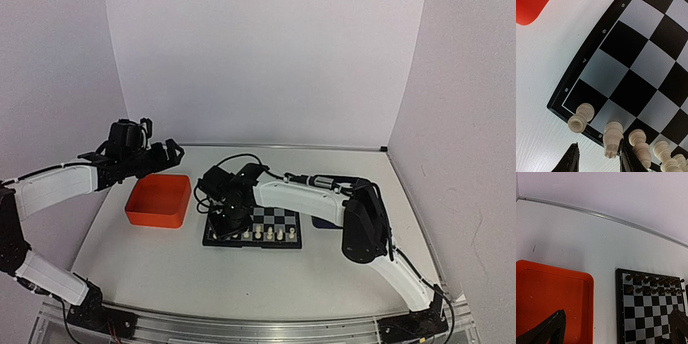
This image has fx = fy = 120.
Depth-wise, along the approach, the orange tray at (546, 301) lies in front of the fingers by 105 mm.
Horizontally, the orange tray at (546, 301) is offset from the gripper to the left.
